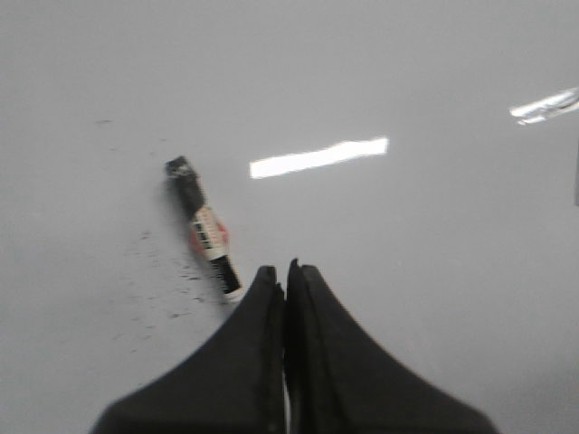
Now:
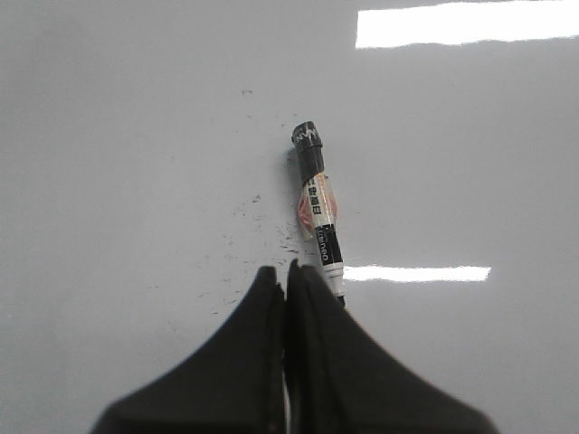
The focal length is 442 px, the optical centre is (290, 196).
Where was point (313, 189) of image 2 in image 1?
[198, 225]
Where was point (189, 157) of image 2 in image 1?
[60, 208]
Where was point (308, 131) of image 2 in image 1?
[183, 168]
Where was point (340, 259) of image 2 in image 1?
[239, 286]
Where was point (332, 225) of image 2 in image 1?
[226, 256]
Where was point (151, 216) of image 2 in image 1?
[38, 278]
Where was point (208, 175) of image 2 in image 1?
[87, 223]
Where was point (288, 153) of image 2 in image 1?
[165, 183]
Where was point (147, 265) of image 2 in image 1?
[49, 326]
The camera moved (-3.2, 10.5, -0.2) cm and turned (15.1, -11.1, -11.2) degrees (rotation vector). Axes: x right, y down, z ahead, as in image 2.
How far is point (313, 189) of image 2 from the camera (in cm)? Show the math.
Match in image 1: (198, 225)
Lens distortion: small
With the camera's turn undone = (198, 225) rotated by (-15.1, 11.1, 11.2) degrees = (267, 333)
Parallax in y = 333 − 189 = 144 px
Pixels from centre = 333 − 196 = 137 px
Depth = (focal length × move down − pixels from centre × move ahead) / parallax = (442 × 10.5 − 137 × (-0.2)) / 144 = (4641 − (-27.4)) / 144 = 4668.4 / 144 = 32.4 cm
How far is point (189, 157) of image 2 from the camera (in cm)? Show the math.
Match in image 1: (60, 208)
Lens distortion: small
With the camera's turn undone = (60, 208) rotated by (-15.1, 11.1, 11.2) degrees = (146, 287)
Parallax in y = 287 − 157 = 130 px
Pixels from centre = 287 − 196 = 91 px
Depth = (focal length × move down − pixels from centre × move ahead) / parallax = (442 × 10.5 − 91 × (-0.2)) / 130 = (4641 − (-18.2)) / 130 = 4659.2 / 130 = 35.8 cm
